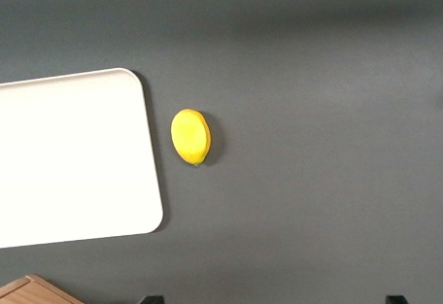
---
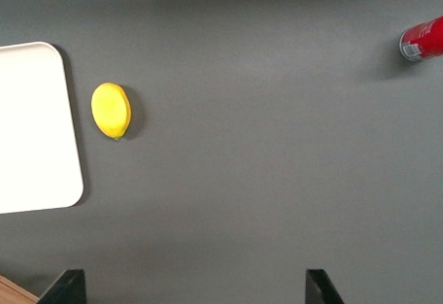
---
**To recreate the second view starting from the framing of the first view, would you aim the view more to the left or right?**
right

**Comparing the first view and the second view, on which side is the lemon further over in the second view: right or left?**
left

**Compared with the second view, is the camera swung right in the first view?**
no

